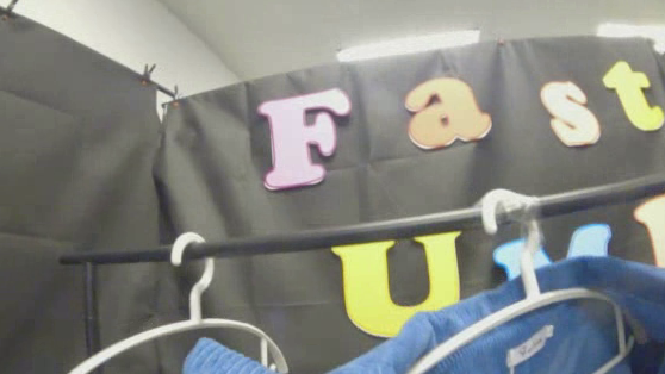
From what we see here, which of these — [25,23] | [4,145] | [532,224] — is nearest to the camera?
[532,224]

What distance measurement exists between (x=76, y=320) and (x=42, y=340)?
11.3cm

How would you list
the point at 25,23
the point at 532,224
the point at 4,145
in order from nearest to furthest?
1. the point at 532,224
2. the point at 4,145
3. the point at 25,23

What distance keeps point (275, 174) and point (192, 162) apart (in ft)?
0.977

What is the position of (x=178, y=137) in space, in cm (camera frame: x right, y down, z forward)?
(-51.9, -19.7, 121.0)

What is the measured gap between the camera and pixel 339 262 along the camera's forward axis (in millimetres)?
953

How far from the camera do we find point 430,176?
101.9 cm

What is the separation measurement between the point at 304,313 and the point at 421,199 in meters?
0.451

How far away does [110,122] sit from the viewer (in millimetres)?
1062

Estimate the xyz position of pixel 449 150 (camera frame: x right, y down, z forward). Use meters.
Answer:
(0.335, -0.115, 1.038)

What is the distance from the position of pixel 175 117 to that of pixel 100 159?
0.370 metres

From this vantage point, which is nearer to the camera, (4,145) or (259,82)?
(4,145)

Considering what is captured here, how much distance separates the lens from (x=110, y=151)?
101.8cm

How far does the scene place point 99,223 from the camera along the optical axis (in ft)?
2.904

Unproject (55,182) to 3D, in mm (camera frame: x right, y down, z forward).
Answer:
(-709, -19, 796)

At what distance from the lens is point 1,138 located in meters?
0.673

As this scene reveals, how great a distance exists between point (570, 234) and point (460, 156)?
39.7cm

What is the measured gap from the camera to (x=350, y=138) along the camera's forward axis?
111.0cm

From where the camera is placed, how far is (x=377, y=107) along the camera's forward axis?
113.8 centimetres

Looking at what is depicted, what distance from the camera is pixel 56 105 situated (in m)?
0.879

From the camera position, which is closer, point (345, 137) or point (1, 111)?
point (1, 111)

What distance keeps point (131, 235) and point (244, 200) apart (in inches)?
13.88

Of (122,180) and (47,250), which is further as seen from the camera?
(122,180)
